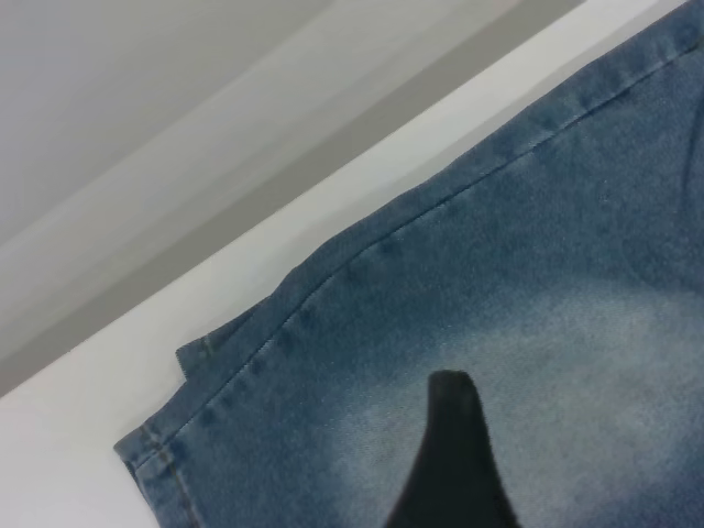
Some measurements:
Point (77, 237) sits 383 mm from the camera.
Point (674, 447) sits 298 mm from the camera.
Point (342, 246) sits 349 mm from the camera.
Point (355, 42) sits 379 mm from the camera.
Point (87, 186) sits 356 mm from the camera.
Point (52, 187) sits 343 mm from the camera.
